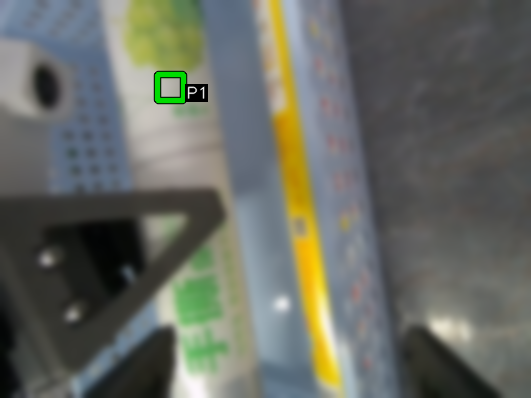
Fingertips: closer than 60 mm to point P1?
nope

